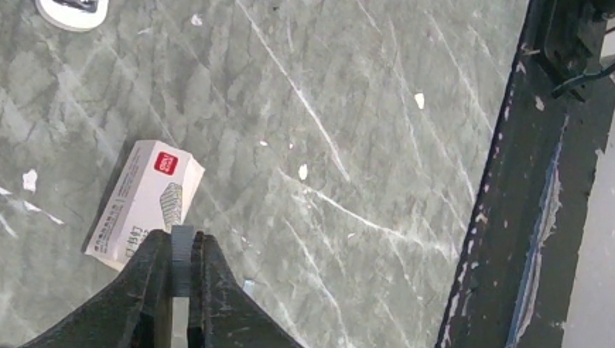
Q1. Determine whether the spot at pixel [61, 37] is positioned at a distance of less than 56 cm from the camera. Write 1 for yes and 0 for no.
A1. 1

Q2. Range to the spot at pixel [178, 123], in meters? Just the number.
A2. 0.278

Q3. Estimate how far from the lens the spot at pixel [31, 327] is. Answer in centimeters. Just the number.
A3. 22.5

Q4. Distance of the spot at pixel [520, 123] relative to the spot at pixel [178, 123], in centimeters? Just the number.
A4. 27.5

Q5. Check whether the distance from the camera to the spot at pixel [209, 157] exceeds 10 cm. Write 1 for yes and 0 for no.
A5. 1

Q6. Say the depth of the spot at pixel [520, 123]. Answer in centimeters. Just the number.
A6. 45.7

